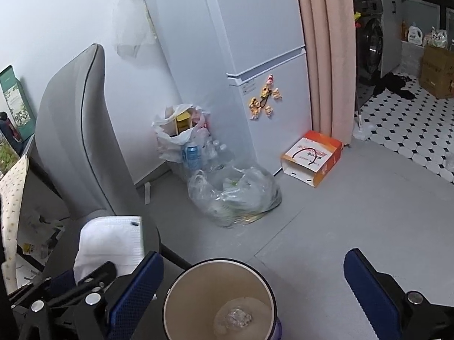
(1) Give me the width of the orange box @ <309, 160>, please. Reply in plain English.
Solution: I'd put it at 8.7 in.
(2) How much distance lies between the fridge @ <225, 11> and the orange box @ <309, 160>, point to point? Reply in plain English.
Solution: 29.7 in
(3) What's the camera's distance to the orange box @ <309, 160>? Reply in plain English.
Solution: 42.0 in or so.
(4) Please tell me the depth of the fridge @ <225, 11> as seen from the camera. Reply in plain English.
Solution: Roughly 22.2 in.
